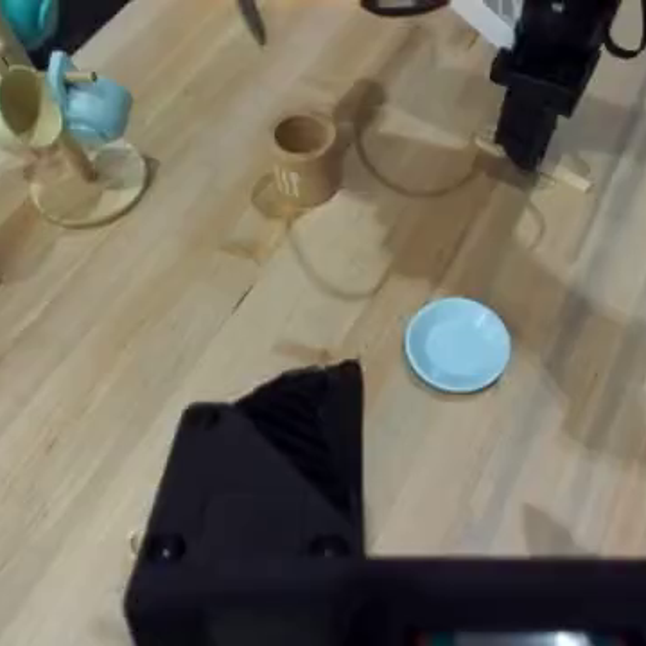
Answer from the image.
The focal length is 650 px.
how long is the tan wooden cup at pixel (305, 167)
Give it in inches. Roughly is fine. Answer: 3 in
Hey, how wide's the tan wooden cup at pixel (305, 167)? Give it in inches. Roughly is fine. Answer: 2 in
